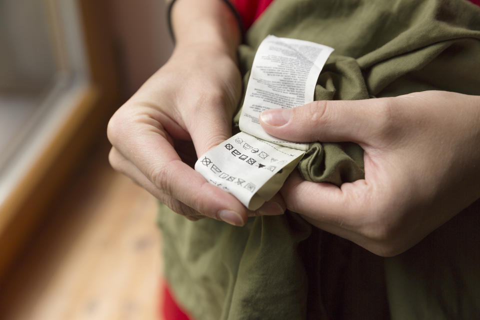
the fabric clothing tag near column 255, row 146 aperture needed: 3.5 centimeters
